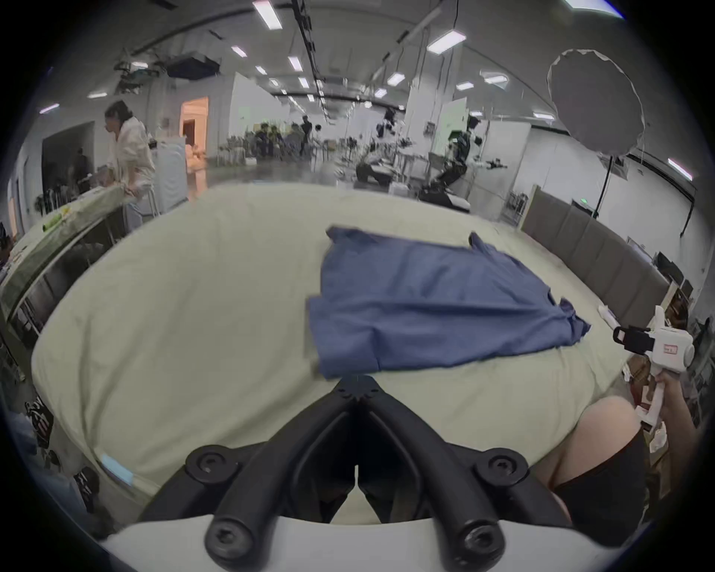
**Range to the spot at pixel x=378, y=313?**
30.0 centimeters

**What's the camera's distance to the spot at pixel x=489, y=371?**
24.3 centimeters

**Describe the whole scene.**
A dark blue garment lies spread on a pale green sheet covering a bed, with black gripper jaws in the foreground. Someone at the right holds a white and black device, and a person in a light top is by a long table at the left. Behind the bed is a large indoor workspace with rows of ceiling lights and various equipment.

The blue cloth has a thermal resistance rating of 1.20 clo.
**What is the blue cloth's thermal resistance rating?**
1.20 clo

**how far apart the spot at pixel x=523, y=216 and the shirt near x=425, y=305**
151.0 centimeters

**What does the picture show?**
It shows a fisheye view from a gripper facing a blue garment laid on a bed in a large, brightly lit room.

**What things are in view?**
A blue piece of cloth, a bed with a pale green sheet, a padded headboard, a black gripper, a few people, a round dark panel on a stand and ceiling lights.

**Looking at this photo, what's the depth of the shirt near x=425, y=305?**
32.0 centimeters

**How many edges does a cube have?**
Twelve edges

